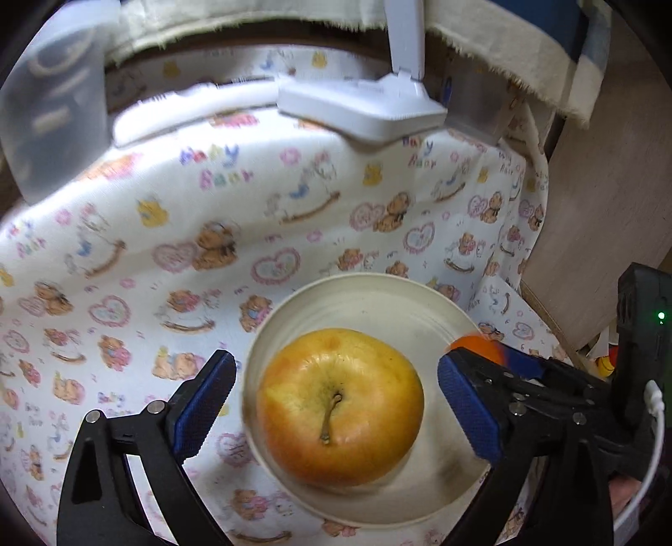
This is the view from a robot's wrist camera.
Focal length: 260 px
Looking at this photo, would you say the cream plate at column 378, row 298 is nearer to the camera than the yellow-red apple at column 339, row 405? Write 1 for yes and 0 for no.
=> 0
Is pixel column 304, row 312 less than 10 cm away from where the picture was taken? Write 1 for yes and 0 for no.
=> 0
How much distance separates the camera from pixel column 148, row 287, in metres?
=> 0.136 m
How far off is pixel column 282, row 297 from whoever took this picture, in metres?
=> 0.203 m
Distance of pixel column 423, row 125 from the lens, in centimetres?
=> 14.9 cm
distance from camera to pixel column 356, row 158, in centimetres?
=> 14.1 cm
